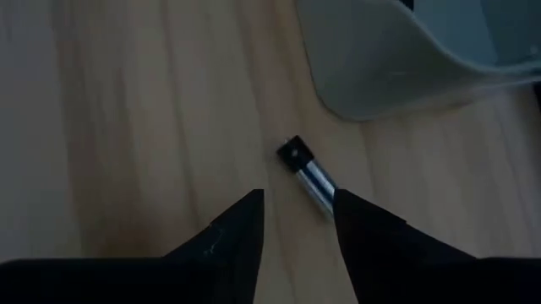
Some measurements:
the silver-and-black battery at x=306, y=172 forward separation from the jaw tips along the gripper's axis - 3 cm
